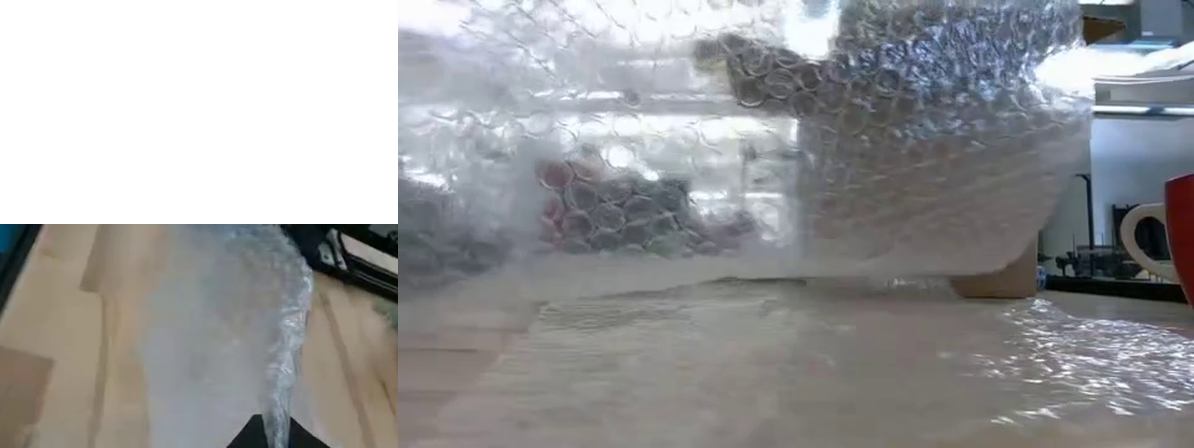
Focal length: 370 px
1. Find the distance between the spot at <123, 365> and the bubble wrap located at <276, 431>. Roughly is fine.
Around 0.27 metres.
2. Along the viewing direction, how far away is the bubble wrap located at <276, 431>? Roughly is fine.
Its depth is about 0.09 metres.
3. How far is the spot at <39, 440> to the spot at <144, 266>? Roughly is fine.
approx 0.24 metres
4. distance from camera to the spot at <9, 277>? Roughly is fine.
Estimated at 0.36 metres.
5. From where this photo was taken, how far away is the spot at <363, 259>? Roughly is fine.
Close to 0.65 metres.
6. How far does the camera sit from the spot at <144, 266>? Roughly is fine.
It's roughly 0.45 metres from the lens.
